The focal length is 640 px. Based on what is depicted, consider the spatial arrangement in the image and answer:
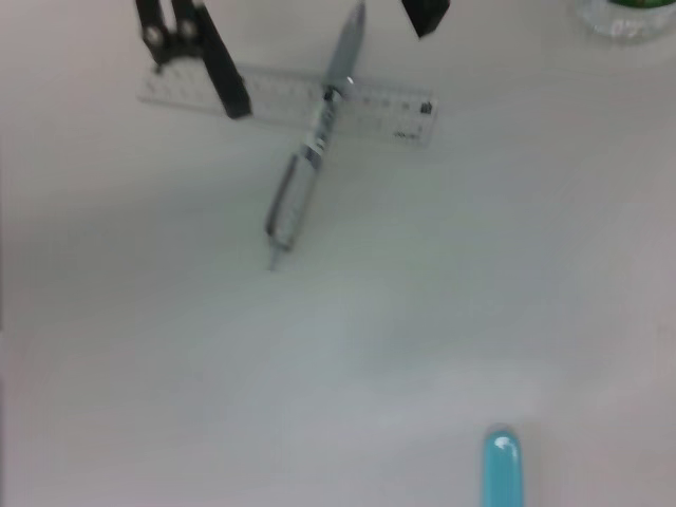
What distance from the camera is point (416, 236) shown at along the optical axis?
29.5 cm

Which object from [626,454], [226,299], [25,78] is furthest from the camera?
[25,78]

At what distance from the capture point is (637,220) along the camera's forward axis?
0.933ft

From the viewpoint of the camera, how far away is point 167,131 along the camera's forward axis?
331mm

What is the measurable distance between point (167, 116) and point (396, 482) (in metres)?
0.212

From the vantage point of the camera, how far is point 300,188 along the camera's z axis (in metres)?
0.300

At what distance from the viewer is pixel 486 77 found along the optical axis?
1.038 ft

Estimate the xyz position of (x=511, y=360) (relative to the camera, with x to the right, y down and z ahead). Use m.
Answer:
(0.071, 0.045, 0.272)

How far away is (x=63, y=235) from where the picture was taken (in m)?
0.319

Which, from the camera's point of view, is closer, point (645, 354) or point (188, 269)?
point (645, 354)

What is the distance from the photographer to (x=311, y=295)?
0.293 meters

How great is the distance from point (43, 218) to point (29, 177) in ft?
0.084

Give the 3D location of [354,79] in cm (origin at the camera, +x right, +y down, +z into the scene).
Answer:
(0.5, -8.9, 32.5)

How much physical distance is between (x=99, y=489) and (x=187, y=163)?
15.6 cm

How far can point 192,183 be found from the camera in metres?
0.319

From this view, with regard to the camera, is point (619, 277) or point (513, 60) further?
point (513, 60)

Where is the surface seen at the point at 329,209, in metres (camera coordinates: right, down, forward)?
(-0.008, -0.022, 0.305)

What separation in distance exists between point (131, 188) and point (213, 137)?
0.048 meters

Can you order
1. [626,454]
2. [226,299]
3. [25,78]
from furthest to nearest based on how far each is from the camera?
[25,78] → [226,299] → [626,454]

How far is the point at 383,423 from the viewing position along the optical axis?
0.889 ft

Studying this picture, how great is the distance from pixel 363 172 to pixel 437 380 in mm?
105

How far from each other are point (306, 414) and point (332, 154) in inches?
4.91
